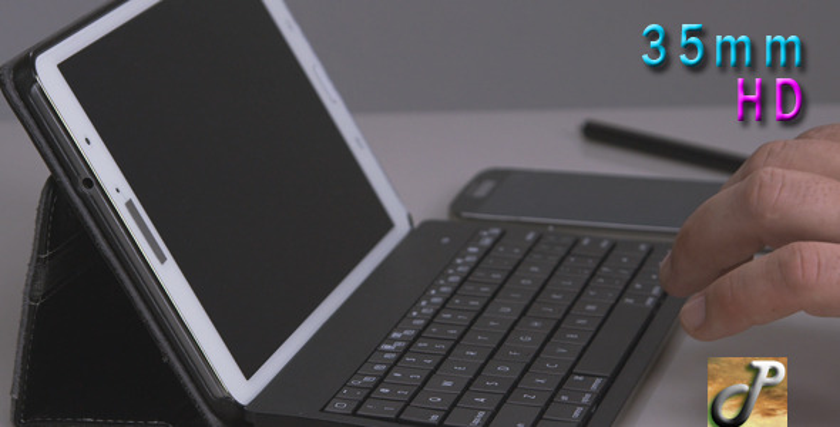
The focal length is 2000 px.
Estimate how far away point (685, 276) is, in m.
0.778
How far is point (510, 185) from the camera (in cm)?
93.8
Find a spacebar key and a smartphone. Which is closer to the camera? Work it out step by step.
Spacebar key: at (612, 340), depth ≈ 76.9 cm
Smartphone: at (581, 199), depth ≈ 91.7 cm
Comparison: 76.9 < 91.7
Closer to the camera: spacebar key
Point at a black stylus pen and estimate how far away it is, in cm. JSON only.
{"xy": [662, 147], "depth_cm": 97.7}
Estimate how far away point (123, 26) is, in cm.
77.0
